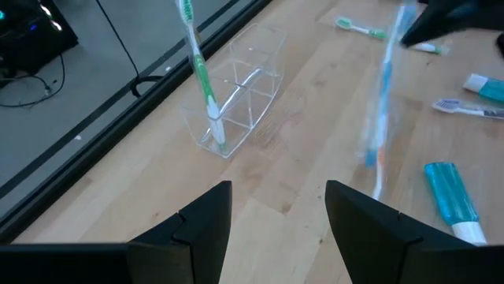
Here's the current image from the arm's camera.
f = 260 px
Operator: Seen from the wrist camera, should the robot steer its gripper left or right to retreat from the blue toothpaste tube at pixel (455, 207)?
Robot: Left
Operator: Dragging the blue toothpaste tube to the right in the image: away from the centre or toward the centre?
Robot: Away from the centre
